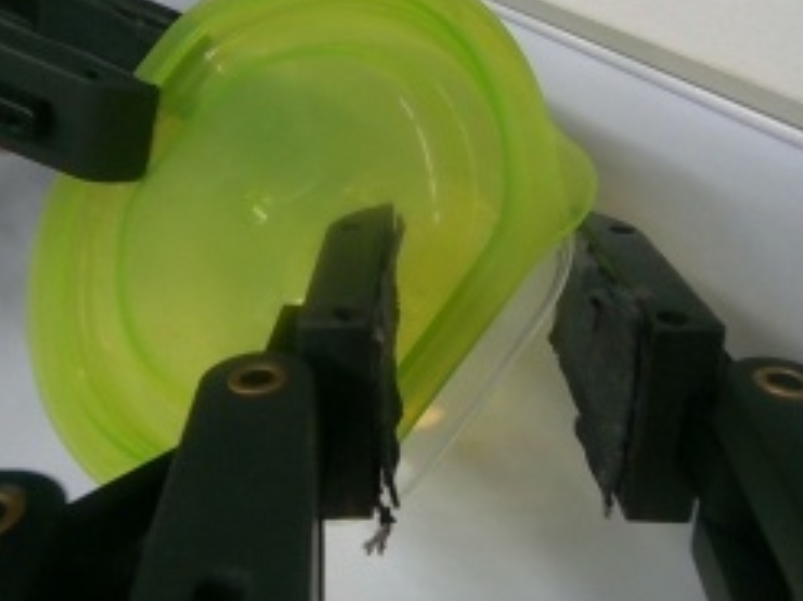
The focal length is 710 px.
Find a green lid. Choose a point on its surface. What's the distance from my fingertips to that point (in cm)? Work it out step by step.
Where the fingertips would meet: pixel (464, 277), depth ≈ 11.2 cm
Green lid: pixel (339, 73), depth ≈ 12.8 cm
Ahead = object depth - fingertip depth = 12.8 - 11.2 = 1.6 cm
Right of the fingertips ≈ -2.1 cm
Down from the fingertips ≈ -3.6 cm
Distance = √(ahead² + right² + down²) = √(1.6² + (-2.1)² + (-3.6)²) = 4.5 cm
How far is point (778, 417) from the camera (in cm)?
6.3
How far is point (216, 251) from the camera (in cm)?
12.7
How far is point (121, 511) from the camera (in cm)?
6.1
